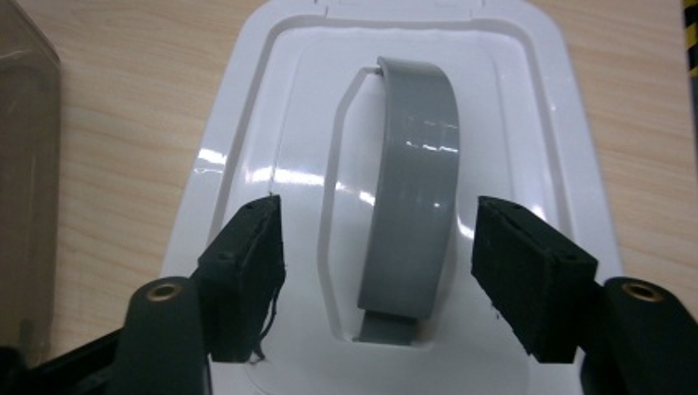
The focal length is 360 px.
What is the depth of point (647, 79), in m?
0.178
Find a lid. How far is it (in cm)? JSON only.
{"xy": [272, 124], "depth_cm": 16.9}
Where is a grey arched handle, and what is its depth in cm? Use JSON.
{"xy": [417, 190], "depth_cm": 11.1}
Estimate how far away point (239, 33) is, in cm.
19.2
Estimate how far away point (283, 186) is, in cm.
15.5
